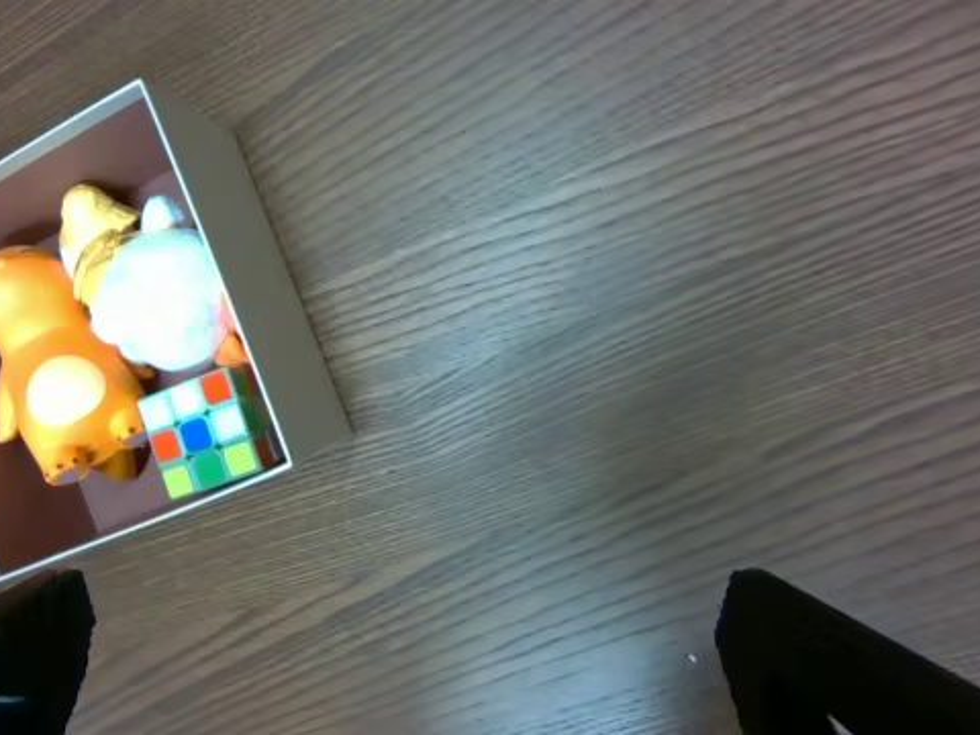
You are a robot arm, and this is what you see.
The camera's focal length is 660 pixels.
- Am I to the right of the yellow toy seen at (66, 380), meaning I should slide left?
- Yes.
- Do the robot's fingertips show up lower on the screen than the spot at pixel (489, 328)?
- Yes.
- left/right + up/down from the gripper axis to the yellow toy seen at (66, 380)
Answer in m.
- It's 0.178 meters left and 0.084 meters down in the gripper's frame.
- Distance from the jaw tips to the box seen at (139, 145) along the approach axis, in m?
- That'd be 0.305 meters.
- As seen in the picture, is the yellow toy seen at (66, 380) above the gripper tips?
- Yes.
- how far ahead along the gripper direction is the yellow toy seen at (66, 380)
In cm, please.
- Close to 24.7 centimeters.
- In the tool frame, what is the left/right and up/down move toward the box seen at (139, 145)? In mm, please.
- To center the box seen at (139, 145) on the tool axis, the gripper moves 141 millimeters left and 30 millimeters up.
